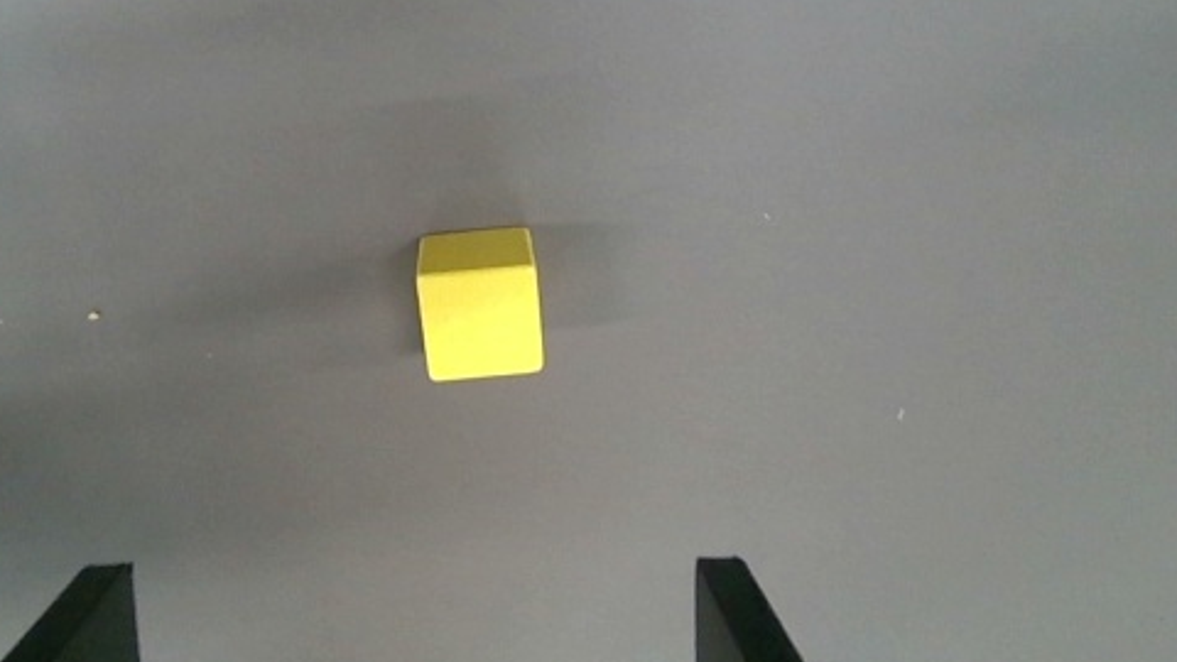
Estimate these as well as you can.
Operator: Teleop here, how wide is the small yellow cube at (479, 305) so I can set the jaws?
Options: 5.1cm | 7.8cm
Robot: 5.1cm
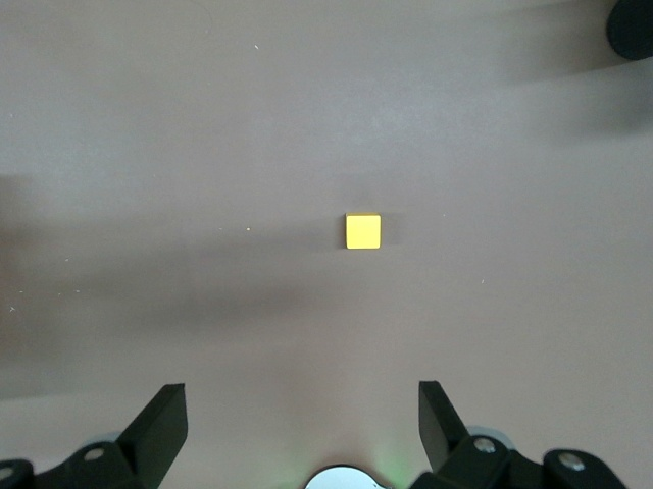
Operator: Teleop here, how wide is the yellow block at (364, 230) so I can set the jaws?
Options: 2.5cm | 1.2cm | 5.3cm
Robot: 5.3cm
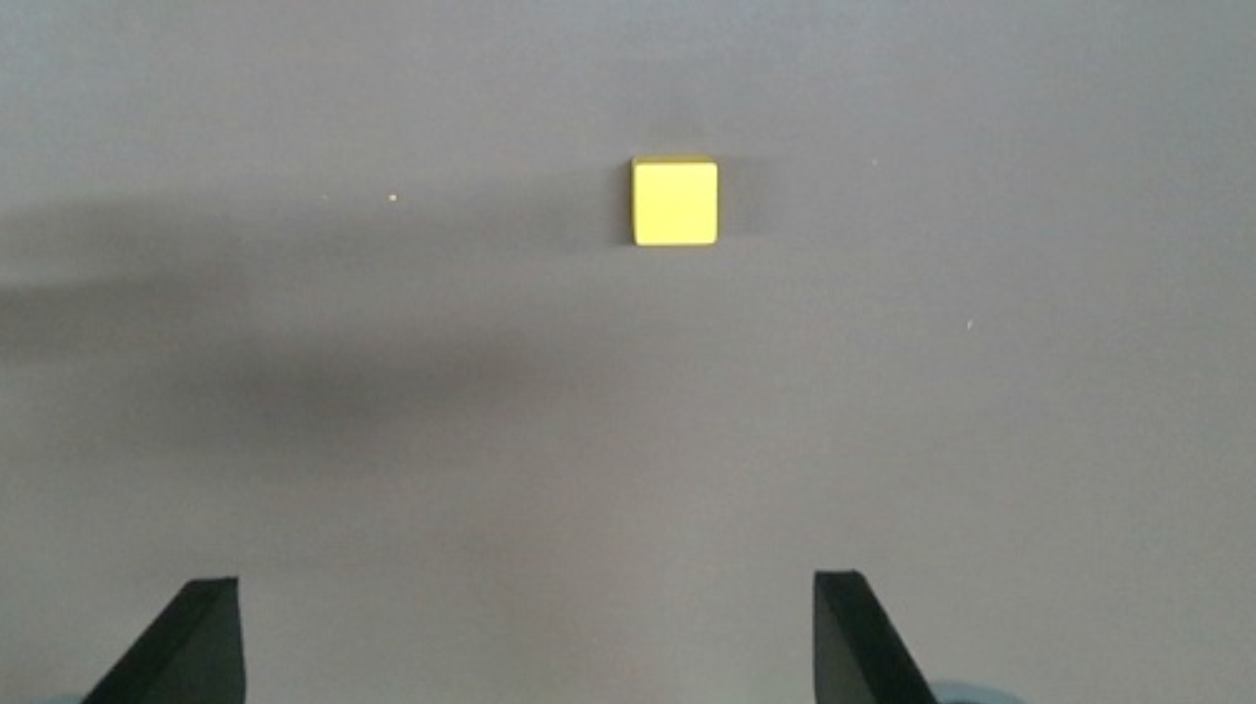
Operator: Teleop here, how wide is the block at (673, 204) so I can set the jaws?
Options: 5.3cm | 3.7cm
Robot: 5.3cm
